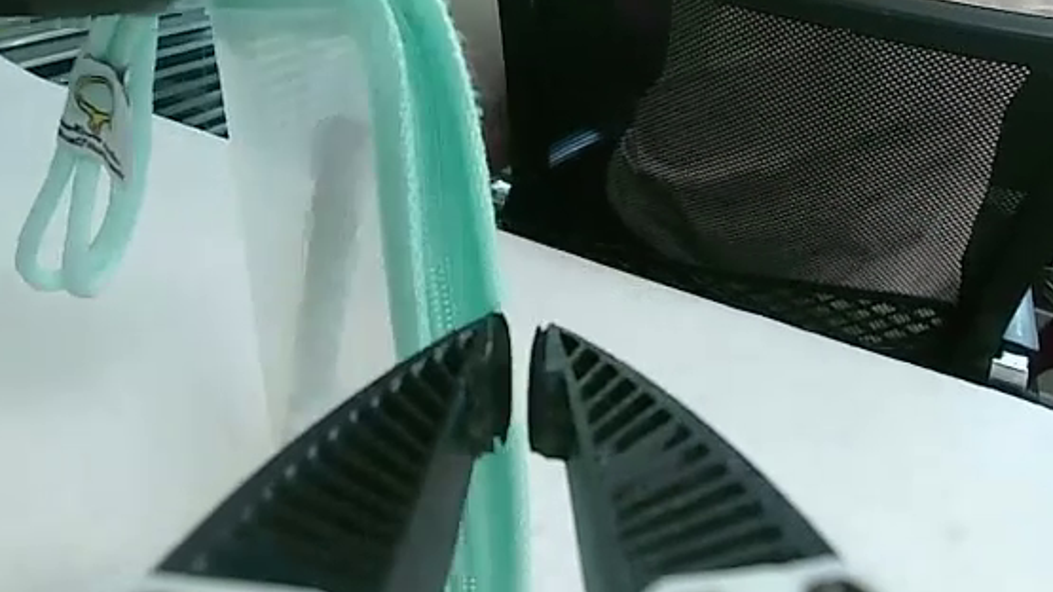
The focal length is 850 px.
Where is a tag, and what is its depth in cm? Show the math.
Position in the image: (97, 116)
Edges: (63, 117), (129, 117)
Span in pixels = 129 − 63 = 66 px
Real span ≈ 1.7 cm
Depth = focal length × real span / span in pixels = 850 × 1.7 / 66 = 21.9 cm
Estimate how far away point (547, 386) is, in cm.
11.9
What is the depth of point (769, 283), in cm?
74.6
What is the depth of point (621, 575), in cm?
8.2
